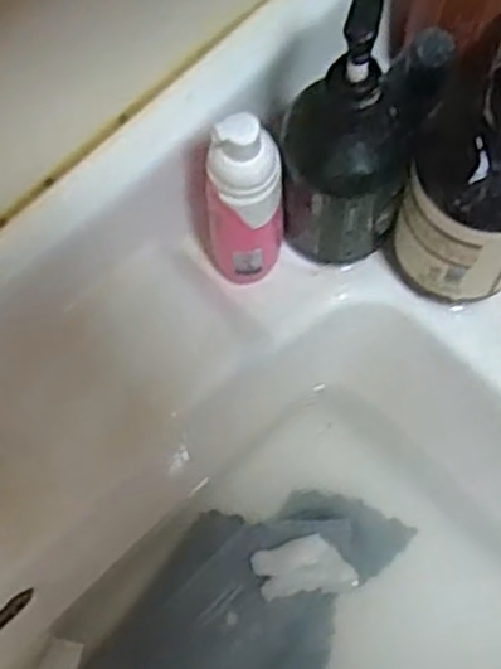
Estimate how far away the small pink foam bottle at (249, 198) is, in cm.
44.3
